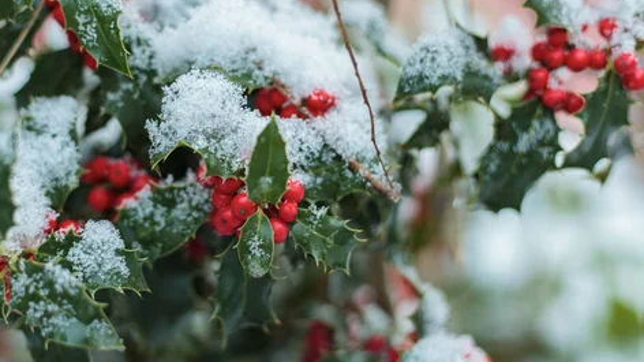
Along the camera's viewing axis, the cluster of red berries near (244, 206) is 18 in out.
